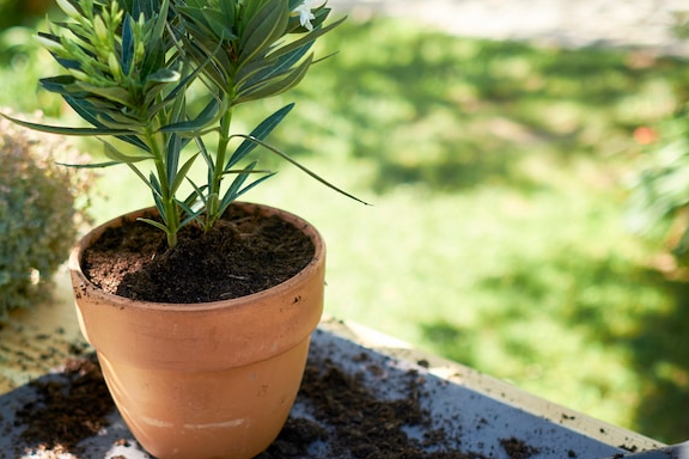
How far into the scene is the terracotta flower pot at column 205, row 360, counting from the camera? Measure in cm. 78.7 cm
